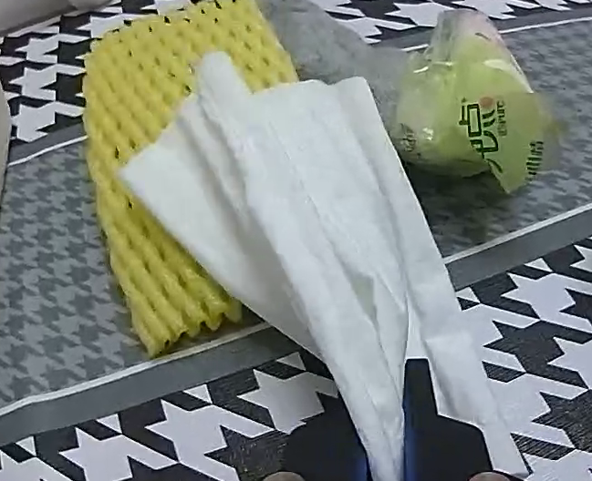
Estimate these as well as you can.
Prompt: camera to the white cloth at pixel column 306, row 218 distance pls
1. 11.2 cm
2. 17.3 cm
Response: 1

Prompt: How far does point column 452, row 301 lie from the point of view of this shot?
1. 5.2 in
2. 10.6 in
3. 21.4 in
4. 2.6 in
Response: 1

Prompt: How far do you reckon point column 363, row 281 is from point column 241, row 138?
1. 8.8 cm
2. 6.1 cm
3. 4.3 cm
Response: 3

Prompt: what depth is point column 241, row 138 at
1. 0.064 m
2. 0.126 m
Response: 2

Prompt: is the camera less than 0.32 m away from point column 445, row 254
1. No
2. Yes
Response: 2

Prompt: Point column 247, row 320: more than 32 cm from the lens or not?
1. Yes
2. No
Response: 2

